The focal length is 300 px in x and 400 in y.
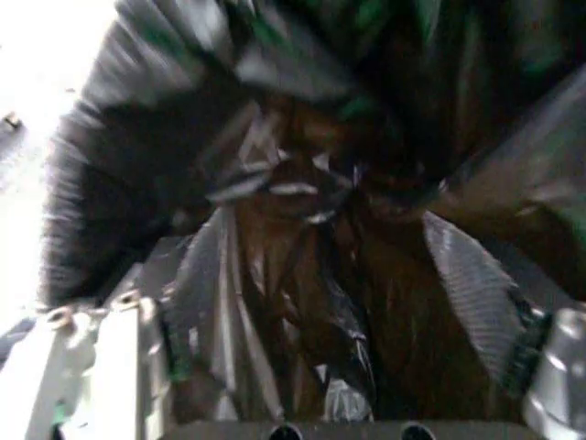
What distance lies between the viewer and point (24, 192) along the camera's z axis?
2.736 ft

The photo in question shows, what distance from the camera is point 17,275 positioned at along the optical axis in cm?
67.3

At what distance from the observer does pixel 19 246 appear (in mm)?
726

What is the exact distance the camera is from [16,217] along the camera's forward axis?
0.784 metres
